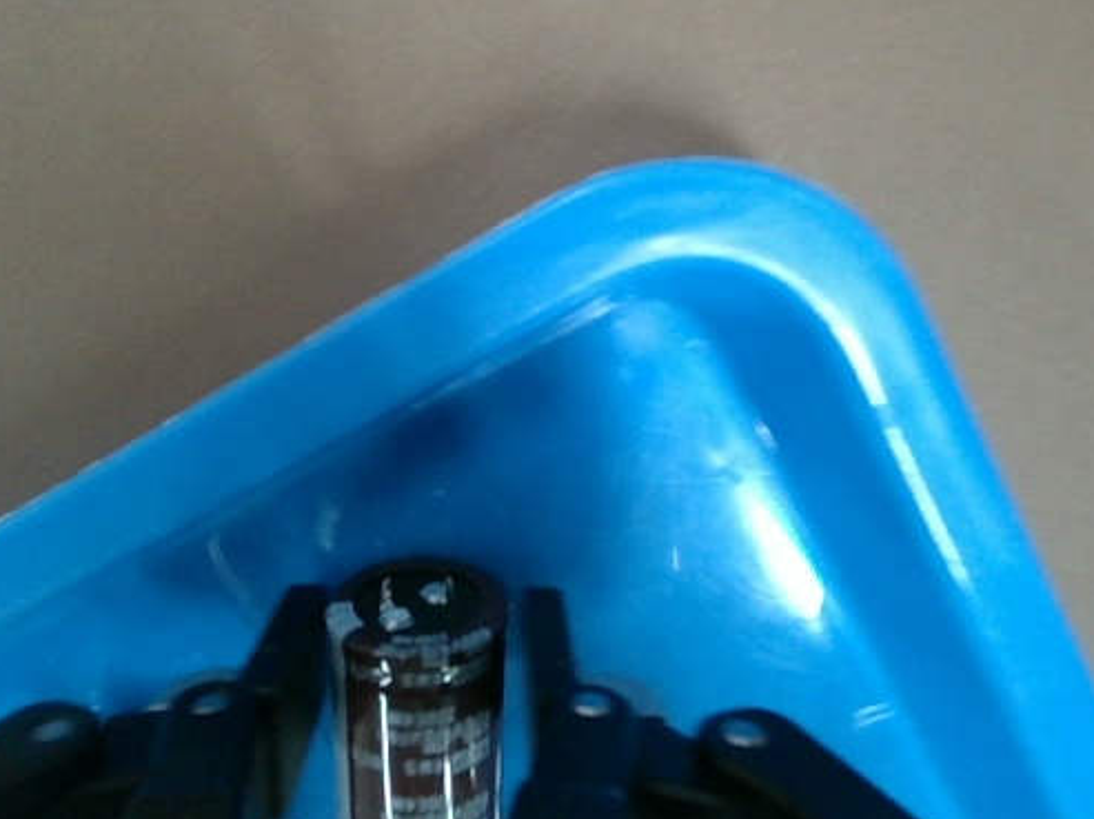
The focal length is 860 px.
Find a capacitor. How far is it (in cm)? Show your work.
Position in the image: (416, 622)
Edges: (338, 712), (500, 712)
Apparent span = 500 - 338 = 162 px
True span ≈ 2.6 cm
Depth = focal length * true span / apparent span = 860 * 2.6 / 162 = 13.8 cm
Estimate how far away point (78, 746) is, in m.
0.107
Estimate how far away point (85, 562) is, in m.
0.118
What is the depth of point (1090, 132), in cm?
13.9
